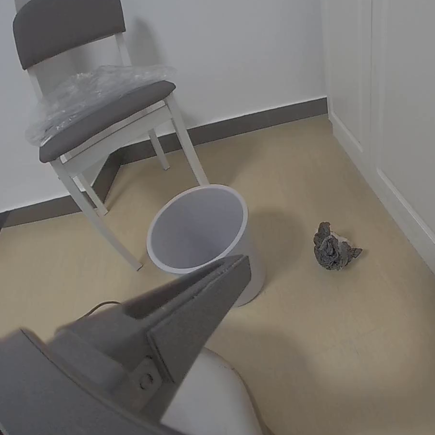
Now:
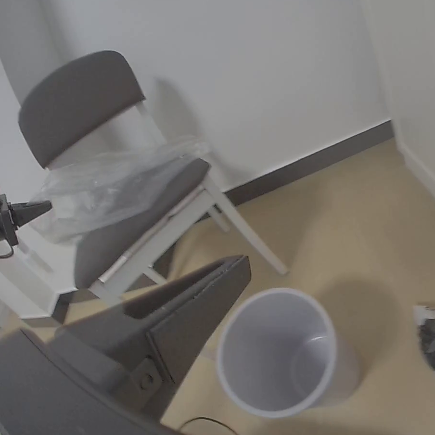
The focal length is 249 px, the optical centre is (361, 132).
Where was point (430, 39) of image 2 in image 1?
[357, 23]
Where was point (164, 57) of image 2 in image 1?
[149, 1]
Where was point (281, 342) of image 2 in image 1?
[202, 245]
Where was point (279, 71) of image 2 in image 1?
[242, 35]
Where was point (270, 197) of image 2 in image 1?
[211, 145]
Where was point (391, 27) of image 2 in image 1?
[336, 13]
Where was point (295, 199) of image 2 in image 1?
[233, 149]
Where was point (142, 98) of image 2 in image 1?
[123, 30]
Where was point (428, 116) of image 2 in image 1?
[350, 83]
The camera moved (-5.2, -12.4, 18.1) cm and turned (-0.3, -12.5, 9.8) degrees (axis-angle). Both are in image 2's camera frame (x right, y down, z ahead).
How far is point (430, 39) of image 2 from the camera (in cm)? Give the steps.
Same point in image 1: (357, 23)
Lens distortion: too large to triangulate
Depth ~ 42.8 cm
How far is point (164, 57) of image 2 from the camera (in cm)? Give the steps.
Same point in image 1: (149, 1)
Lens distortion: too large to triangulate
Depth ~ 69.2 cm
